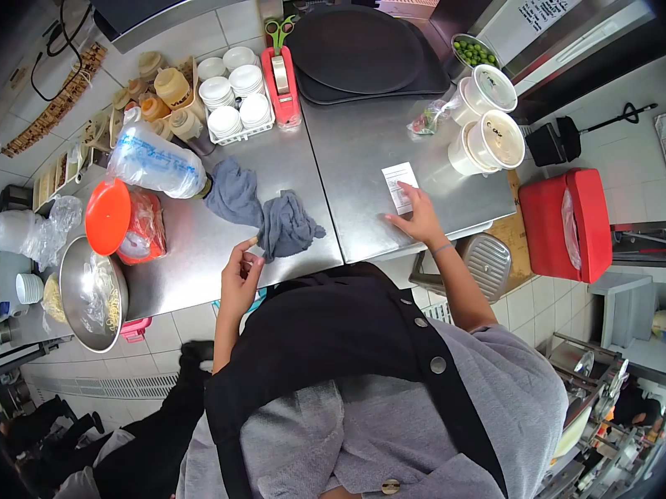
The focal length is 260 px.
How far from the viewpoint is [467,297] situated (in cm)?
39.5

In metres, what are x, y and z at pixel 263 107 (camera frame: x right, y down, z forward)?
(-0.158, -0.316, 0.494)

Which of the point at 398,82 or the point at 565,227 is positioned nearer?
the point at 398,82

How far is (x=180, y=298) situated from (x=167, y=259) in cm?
10.4

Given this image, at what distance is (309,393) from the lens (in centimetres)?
18.2

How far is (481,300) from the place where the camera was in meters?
0.40

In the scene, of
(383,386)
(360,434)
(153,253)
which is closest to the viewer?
(360,434)

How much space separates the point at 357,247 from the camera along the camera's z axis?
0.59 m

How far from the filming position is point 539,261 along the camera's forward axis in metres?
1.38

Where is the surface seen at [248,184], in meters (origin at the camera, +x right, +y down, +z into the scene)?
(-0.189, -0.144, 0.538)

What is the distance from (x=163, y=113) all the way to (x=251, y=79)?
0.705ft

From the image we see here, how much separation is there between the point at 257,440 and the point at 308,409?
55 millimetres

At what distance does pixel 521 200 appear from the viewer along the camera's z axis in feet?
4.88

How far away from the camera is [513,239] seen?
1481 millimetres

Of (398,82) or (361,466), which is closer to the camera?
(361,466)

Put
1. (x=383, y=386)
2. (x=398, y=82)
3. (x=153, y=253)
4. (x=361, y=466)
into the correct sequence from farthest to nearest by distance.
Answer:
(x=398, y=82), (x=153, y=253), (x=383, y=386), (x=361, y=466)

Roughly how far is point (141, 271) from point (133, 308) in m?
0.12

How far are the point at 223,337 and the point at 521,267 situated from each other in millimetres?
1920

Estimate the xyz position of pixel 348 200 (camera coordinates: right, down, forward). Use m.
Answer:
(0.035, -0.113, 0.588)

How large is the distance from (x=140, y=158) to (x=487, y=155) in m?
0.71

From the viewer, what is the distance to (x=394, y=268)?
56.78 inches

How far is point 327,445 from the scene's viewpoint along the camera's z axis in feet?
0.42

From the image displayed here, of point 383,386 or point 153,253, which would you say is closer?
point 383,386
